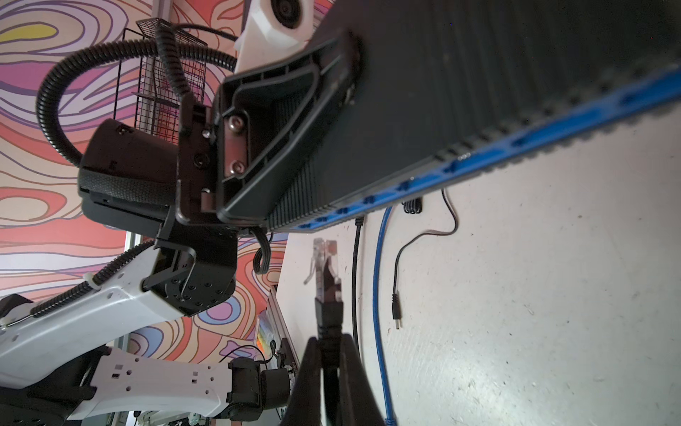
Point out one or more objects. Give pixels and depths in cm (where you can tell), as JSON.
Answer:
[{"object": "ports", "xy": [405, 183]}, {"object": "plug", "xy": [325, 265]}, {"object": "switch", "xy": [479, 92], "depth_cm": 4.4}]

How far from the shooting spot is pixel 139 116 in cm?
52.1

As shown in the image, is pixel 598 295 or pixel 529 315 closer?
pixel 598 295

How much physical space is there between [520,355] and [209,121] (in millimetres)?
252

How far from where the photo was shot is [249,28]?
143mm

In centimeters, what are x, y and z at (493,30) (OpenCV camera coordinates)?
(3.0, -3.1, 4.3)

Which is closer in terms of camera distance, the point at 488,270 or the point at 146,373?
the point at 488,270

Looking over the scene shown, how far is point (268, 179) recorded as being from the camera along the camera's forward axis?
0.10m

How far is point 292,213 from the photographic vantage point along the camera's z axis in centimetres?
10.3

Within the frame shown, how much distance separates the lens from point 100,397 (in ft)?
0.93

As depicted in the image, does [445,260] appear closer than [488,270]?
No

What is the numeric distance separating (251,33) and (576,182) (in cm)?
22.6

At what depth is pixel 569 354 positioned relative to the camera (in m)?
0.15

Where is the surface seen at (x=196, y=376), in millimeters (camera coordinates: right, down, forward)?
(-204, 242, 373)

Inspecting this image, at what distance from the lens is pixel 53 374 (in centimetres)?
25.5

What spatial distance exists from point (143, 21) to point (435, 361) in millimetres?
641

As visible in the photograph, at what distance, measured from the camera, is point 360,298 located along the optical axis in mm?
346

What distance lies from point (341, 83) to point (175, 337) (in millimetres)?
848
